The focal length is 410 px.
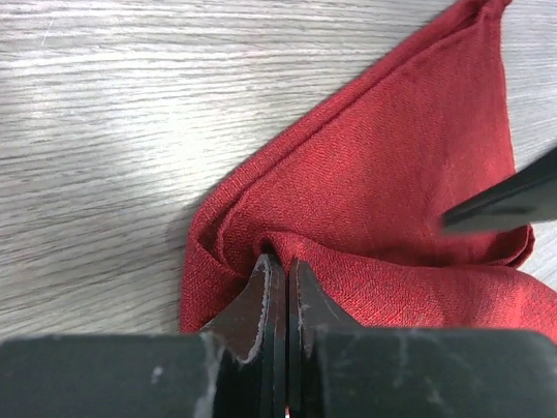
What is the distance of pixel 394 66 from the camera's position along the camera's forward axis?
6.95 inches

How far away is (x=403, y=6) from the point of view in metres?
0.173

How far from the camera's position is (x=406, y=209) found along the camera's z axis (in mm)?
201

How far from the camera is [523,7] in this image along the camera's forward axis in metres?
0.229

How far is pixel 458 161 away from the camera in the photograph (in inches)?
8.58

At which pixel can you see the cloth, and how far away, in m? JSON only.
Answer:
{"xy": [397, 175], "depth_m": 0.192}

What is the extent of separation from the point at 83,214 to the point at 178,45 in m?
0.057

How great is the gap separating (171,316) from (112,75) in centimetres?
8.0

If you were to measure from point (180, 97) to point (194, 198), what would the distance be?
1.28 inches

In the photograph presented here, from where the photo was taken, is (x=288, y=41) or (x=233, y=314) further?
(x=288, y=41)

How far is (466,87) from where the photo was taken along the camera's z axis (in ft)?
0.683

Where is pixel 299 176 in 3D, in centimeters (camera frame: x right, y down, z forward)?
(0.8, -1.3, 15.9)

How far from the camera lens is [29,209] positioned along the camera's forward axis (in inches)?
4.34

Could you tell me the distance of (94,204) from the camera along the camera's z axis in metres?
0.120

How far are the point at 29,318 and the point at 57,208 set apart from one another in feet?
0.107

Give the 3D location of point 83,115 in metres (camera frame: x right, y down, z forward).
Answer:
(-0.053, -0.025, 0.113)

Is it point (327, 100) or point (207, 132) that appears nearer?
point (207, 132)
